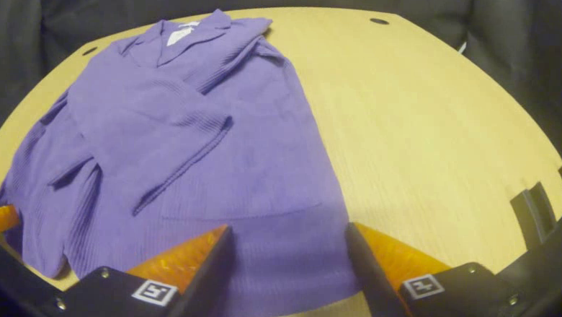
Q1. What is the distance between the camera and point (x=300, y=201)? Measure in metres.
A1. The camera is 0.158m from point (x=300, y=201).

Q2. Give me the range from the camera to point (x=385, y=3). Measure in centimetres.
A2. 51.1cm.

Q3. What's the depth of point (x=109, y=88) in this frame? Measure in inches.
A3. Looks like 9.3in.

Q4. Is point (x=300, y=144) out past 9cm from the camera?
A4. yes

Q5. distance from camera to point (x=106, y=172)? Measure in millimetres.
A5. The depth is 158mm.

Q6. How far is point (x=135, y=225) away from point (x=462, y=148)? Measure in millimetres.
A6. I'd say 305mm.

